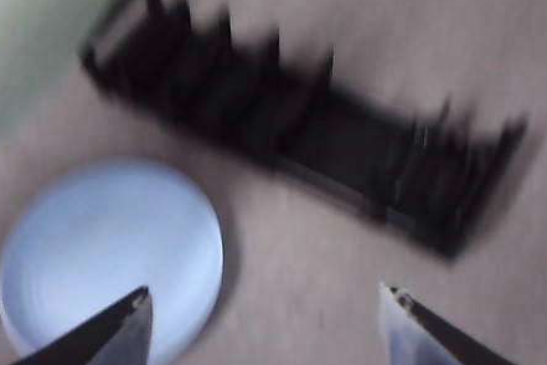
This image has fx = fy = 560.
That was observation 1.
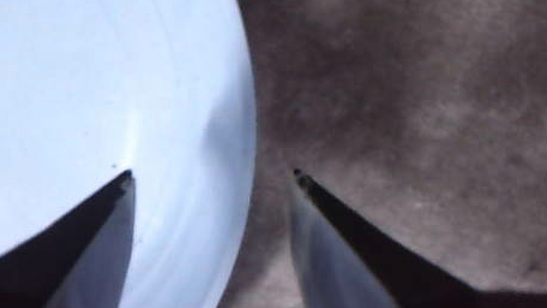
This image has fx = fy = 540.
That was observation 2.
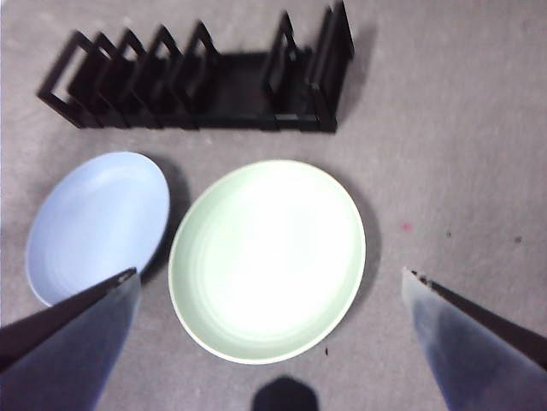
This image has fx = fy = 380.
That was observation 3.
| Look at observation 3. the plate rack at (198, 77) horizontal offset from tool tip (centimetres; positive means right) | -10.8 |
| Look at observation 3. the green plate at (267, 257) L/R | left |
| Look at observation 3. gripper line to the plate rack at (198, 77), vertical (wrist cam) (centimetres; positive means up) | 4.4 |
